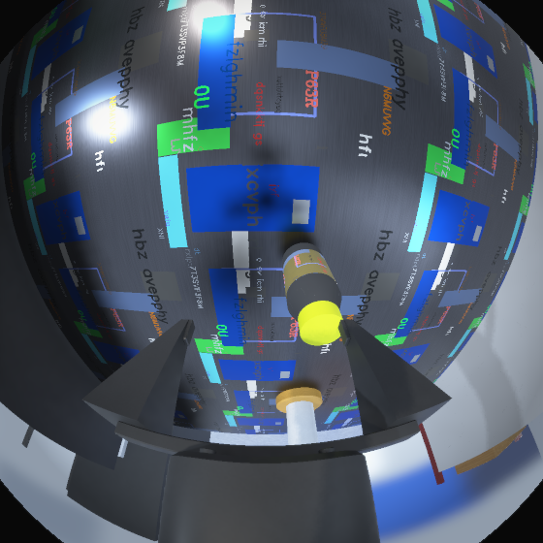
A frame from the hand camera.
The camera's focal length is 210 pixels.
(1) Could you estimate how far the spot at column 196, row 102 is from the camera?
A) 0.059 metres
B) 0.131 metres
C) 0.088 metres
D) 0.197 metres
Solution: B
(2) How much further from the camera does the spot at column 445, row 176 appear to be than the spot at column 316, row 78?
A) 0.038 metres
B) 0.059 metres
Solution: A
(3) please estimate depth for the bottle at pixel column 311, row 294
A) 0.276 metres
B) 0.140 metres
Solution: B
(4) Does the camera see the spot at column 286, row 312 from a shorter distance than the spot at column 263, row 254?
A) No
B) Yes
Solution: A
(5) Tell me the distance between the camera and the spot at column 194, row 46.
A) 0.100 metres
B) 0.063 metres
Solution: A
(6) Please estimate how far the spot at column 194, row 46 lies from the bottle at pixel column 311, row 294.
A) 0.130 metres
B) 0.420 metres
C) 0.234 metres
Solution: C
